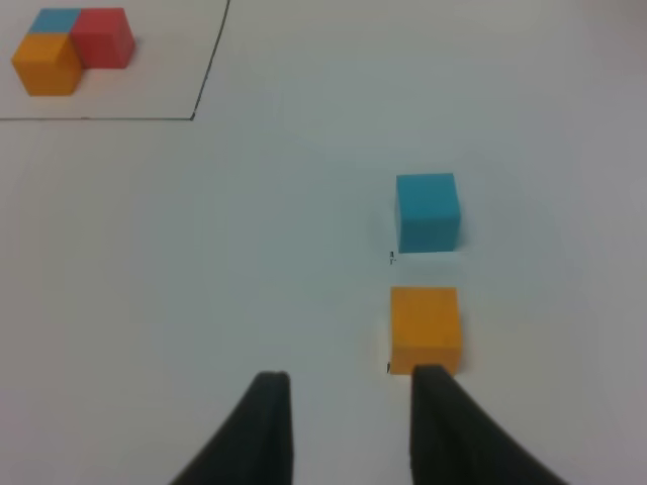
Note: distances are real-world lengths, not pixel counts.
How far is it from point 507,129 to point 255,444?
1.569 feet

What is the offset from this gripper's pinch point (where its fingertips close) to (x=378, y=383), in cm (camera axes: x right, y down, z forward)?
(3.0, 5.7, 26.2)

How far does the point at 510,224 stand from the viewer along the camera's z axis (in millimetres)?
457

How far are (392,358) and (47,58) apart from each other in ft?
1.316

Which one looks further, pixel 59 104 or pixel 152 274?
pixel 59 104

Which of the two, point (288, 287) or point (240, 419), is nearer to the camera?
point (240, 419)

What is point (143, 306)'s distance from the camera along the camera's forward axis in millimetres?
424

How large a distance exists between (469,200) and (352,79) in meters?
0.177

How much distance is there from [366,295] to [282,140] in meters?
0.172

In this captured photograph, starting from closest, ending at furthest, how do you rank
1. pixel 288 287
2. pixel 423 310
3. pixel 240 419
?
pixel 240 419, pixel 423 310, pixel 288 287

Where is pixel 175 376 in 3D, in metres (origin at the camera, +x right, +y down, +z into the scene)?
(-0.095, 0.084, 0.390)

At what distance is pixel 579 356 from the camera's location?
0.389 metres

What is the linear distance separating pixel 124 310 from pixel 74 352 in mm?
41

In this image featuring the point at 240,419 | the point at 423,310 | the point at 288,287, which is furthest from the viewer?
the point at 288,287

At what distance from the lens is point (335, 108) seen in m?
0.547

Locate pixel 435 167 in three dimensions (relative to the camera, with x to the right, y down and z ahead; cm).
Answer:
(8.8, -6.1, 49.7)

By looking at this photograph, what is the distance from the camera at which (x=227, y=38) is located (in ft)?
2.028

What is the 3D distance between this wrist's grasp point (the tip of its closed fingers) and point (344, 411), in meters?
0.261

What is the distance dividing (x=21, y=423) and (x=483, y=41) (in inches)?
19.90

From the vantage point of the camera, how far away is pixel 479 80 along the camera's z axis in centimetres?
56.3

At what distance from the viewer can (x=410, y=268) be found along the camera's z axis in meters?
0.436

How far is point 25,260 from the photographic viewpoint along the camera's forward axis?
0.453 metres

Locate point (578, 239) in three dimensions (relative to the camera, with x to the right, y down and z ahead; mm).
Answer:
(181, -2, 445)

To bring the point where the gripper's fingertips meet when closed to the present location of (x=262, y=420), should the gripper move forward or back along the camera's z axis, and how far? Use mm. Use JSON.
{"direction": "back", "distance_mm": 25}

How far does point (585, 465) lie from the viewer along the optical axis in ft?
1.137

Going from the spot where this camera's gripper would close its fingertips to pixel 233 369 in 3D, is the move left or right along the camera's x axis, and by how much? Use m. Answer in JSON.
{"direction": "left", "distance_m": 0.061}
